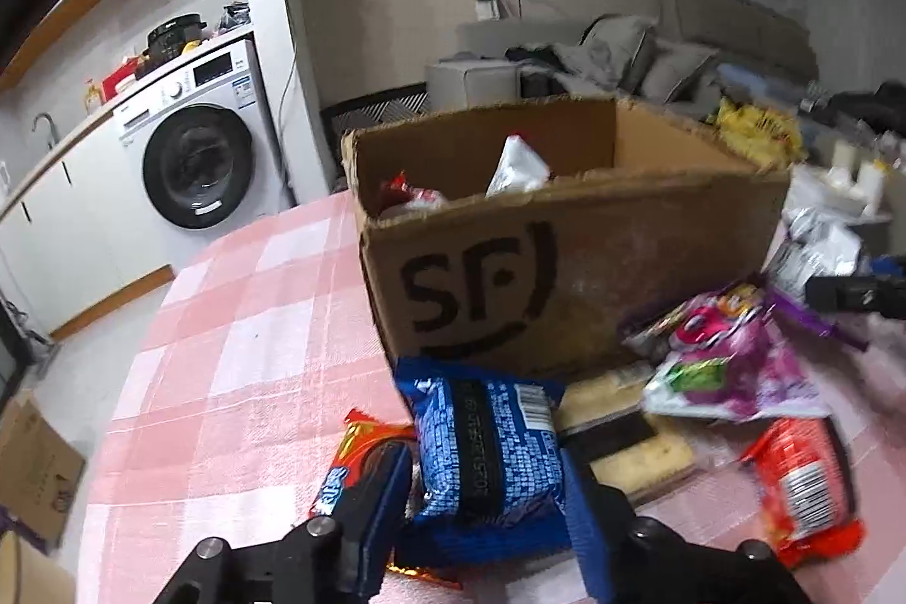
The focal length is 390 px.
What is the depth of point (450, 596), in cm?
15.9
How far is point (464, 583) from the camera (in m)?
0.163
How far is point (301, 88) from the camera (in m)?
1.213
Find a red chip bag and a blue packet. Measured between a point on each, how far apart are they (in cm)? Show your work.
Red chip bag: at (801, 461), depth ≈ 13.7 cm
Blue packet: at (486, 427), depth ≈ 15.5 cm
Difference in the image plane ≈ 15.6 cm
Depth difference = 15.5 − 13.7 = 1.8 cm
Total distance = √(difference in the image plane² + depth difference²) = √(15.6² + 1.8²) = 15.7 cm
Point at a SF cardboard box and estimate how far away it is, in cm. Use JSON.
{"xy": [524, 284], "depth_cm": 16.8}
